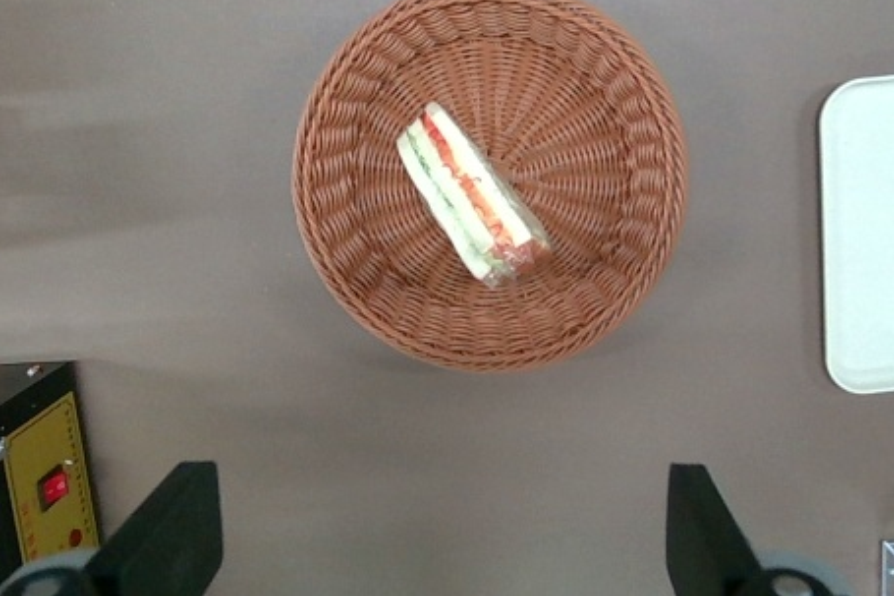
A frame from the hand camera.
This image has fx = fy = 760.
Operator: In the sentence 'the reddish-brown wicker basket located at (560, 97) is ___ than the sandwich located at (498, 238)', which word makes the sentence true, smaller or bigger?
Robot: Bigger.
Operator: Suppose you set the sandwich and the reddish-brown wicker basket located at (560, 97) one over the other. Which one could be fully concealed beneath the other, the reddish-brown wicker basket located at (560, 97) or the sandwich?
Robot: The sandwich.
